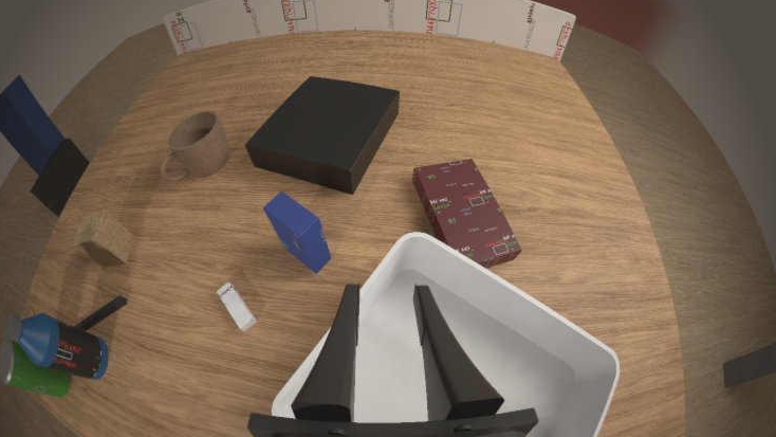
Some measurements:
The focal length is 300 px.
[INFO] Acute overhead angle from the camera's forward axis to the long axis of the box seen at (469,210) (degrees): 19
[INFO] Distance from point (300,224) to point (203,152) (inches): 9.6
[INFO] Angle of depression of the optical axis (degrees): 57
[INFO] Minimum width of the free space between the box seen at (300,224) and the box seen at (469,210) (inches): 5.2
